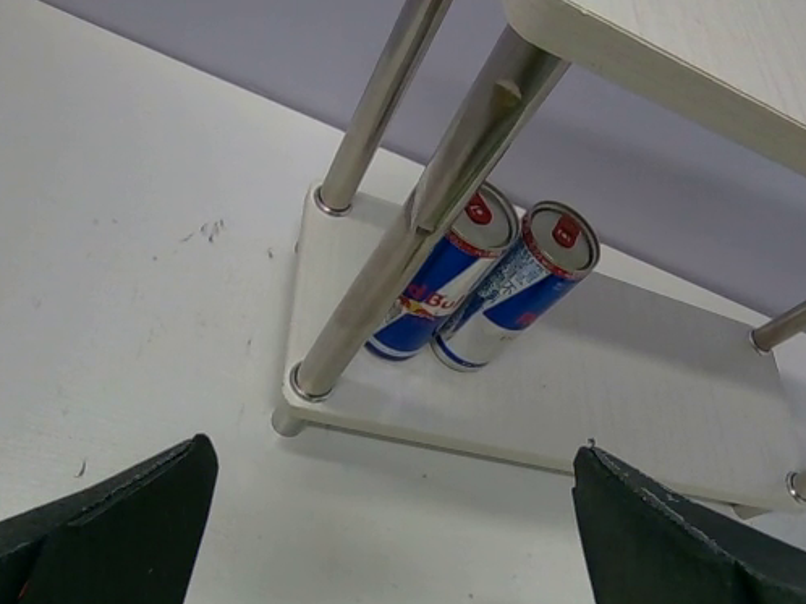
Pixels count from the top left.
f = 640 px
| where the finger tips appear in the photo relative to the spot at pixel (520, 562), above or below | above |
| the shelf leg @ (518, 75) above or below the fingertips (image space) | above |
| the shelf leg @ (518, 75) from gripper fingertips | 144 mm |
